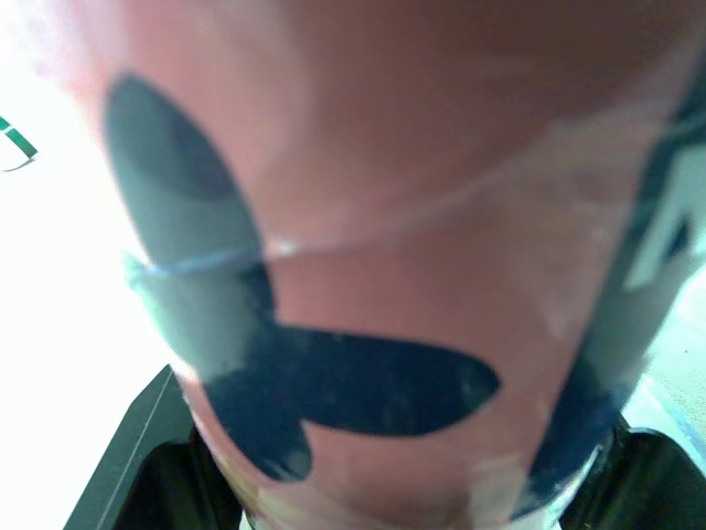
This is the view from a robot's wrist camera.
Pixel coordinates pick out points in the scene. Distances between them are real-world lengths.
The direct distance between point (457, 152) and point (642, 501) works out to 2 inches.
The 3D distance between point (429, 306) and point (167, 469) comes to 2 inches.
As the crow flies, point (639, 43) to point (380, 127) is 1 inch.
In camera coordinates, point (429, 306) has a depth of 2 inches.
